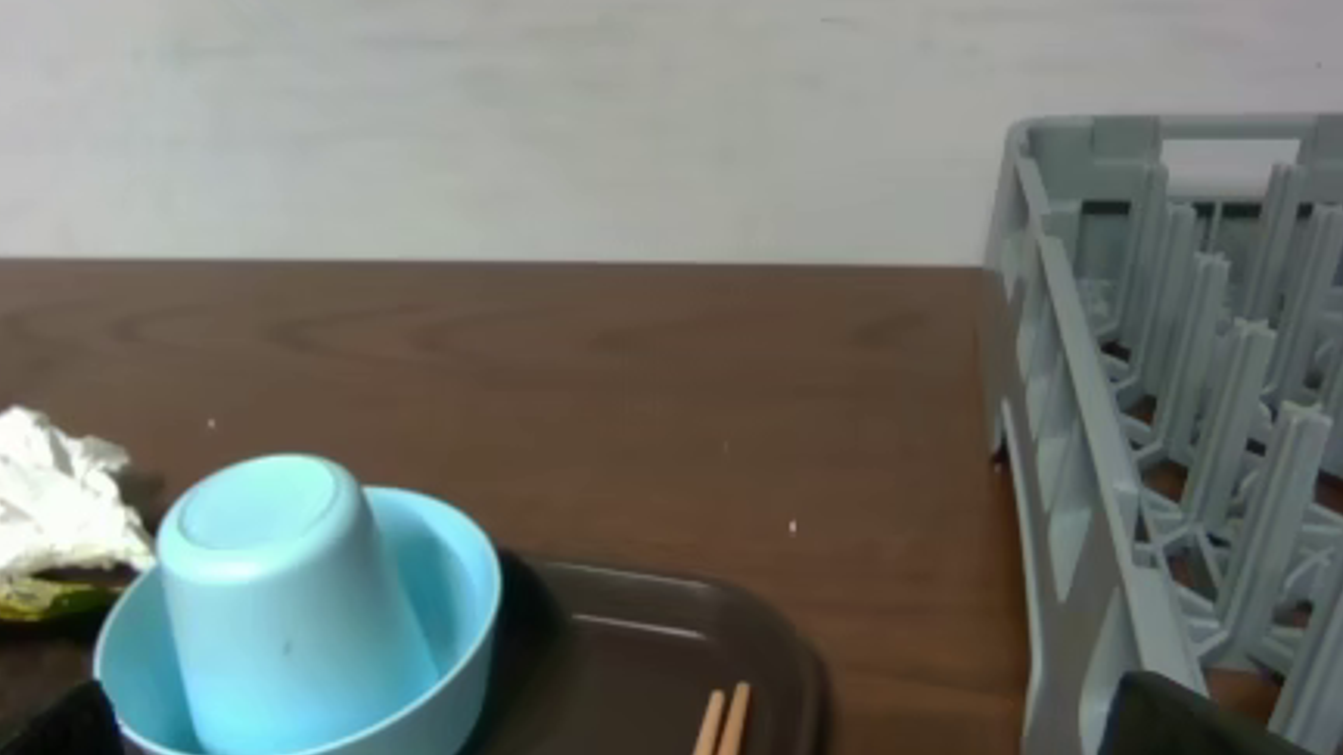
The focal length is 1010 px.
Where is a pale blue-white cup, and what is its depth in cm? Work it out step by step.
Position in the image: (303, 654)
Opposite edges: (244, 465), (327, 742)
Apparent span = √((327 - 244)² + (742 - 465)²) = 289 px
Physical span ≈ 8.1 cm
Distance = focal length · physical span / apparent span = 1010 · 8.1 / 289 = 28.3 cm
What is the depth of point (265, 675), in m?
0.266
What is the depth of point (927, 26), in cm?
53.3
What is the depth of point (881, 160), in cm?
57.3
